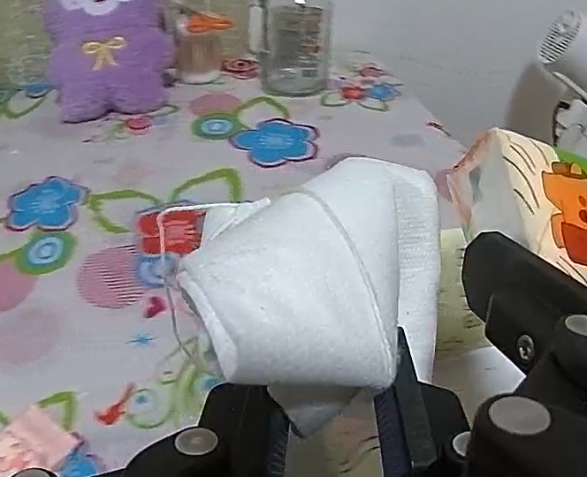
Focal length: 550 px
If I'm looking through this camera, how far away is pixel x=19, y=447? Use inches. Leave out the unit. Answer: 10
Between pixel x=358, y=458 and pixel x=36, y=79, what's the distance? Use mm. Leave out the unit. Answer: 645
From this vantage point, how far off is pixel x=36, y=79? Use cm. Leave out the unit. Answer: 63
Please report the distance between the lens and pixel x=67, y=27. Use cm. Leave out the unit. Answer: 51
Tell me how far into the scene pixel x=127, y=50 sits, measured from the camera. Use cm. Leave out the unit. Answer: 52
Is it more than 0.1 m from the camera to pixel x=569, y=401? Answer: No.
